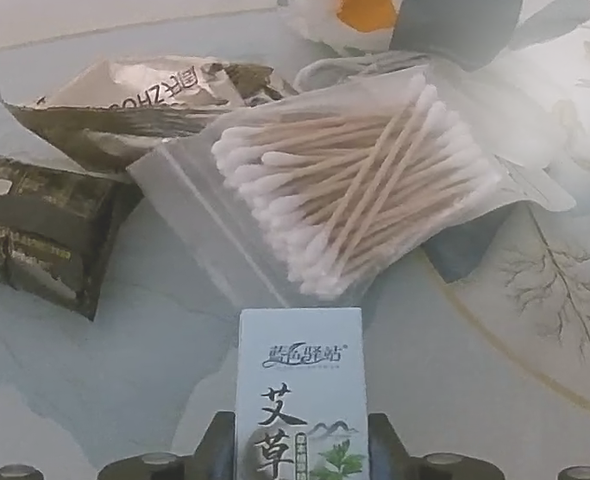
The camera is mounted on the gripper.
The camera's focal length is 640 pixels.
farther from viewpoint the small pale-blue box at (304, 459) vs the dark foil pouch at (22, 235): the dark foil pouch
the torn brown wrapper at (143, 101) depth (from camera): 0.201 meters
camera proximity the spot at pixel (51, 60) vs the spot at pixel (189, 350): the spot at pixel (189, 350)
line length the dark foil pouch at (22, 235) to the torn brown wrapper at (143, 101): 0.057 meters
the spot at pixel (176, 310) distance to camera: 0.194 meters
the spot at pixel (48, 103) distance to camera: 0.202 meters
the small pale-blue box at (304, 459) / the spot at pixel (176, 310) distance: 0.082 meters
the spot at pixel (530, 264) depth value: 0.212 meters
